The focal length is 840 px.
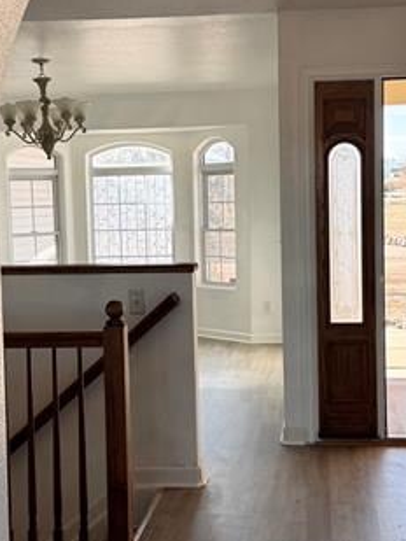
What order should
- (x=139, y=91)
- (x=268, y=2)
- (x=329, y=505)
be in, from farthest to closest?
(x=139, y=91)
(x=268, y=2)
(x=329, y=505)

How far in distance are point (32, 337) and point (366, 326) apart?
2.36 metres

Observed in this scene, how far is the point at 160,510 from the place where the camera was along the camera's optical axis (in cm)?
394

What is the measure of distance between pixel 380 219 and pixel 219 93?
402cm

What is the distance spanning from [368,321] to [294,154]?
42.0 inches

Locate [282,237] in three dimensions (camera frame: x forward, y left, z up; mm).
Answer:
(4871, -467, 193)

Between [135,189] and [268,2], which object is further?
[135,189]

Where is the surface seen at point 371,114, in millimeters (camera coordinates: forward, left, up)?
(4812, -978, 899)

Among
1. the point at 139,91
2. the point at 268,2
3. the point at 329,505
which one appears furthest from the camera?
the point at 139,91

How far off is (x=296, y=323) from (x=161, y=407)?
103 cm

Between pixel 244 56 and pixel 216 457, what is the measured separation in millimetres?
3188

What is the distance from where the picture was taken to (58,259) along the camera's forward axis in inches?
369

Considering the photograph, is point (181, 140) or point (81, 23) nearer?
point (81, 23)

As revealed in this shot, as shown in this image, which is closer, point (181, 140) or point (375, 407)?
point (375, 407)

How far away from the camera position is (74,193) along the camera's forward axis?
30.2 feet

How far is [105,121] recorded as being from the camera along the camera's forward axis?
8848 millimetres

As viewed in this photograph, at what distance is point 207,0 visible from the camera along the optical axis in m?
4.60

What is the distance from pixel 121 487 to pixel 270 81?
5393 millimetres

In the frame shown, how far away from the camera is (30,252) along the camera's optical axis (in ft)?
30.5

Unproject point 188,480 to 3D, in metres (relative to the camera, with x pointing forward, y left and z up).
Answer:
(4.27, 0.07, -1.07)

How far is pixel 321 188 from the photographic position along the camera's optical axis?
15.9 ft

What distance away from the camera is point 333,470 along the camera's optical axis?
4.43 m

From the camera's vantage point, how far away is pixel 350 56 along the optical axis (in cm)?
479
